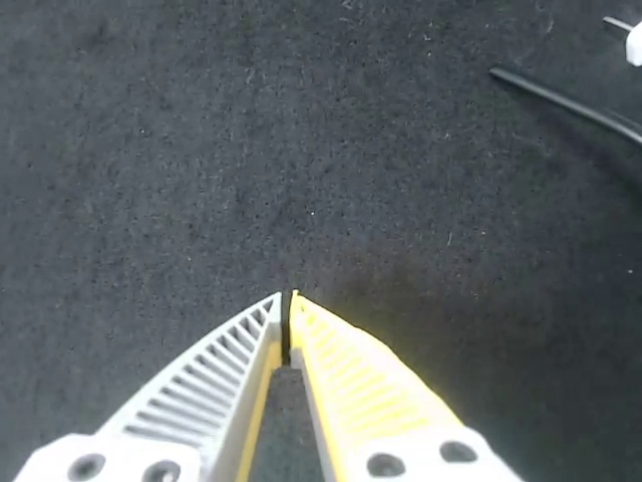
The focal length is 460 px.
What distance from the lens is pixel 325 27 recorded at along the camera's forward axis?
17.1cm

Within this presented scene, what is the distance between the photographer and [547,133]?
149 millimetres

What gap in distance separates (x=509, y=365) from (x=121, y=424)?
10.7 centimetres

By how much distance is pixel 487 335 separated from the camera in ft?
0.454

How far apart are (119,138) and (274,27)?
2.84 inches

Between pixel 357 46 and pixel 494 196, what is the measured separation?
7.3 centimetres

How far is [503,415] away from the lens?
133mm

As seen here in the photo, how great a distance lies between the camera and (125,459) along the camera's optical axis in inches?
2.76

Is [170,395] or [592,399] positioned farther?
[592,399]

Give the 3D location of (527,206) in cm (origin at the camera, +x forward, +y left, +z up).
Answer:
(14.5, -6.9, 0.9)

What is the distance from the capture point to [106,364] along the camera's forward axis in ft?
0.508

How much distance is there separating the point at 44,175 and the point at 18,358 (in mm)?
68

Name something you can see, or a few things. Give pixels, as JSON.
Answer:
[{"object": "black cable", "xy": [567, 100]}]

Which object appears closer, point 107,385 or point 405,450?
point 405,450

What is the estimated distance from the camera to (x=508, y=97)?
0.154m

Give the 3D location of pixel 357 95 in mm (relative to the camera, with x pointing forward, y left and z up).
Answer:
(163, -17, 49)

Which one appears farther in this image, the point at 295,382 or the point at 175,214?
the point at 175,214

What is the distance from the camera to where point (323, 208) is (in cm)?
15.5
